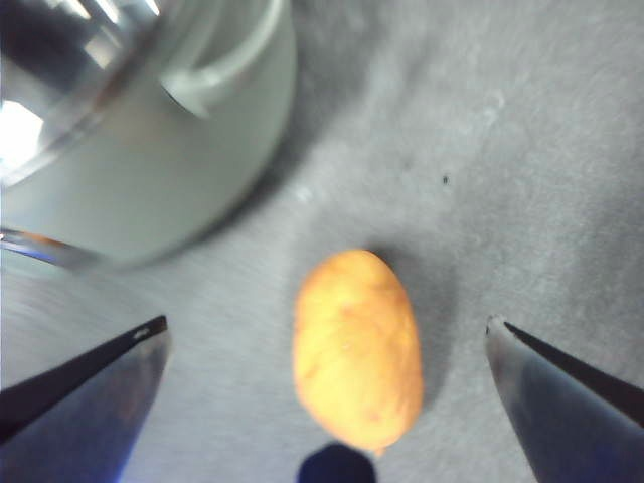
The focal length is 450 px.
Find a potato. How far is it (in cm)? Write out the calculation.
Pixel: (356, 347)
Edges: (349, 251), (362, 448)
Span in the image = √((362 − 349)² + (448 − 251)²) = 197 px
Actual span ≈ 9.1 cm
Distance = focal length × actual span / span in the image = 450 × 9.1 / 197 = 20.8 cm
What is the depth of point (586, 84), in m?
0.26
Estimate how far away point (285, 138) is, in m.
0.30
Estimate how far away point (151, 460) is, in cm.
27.4
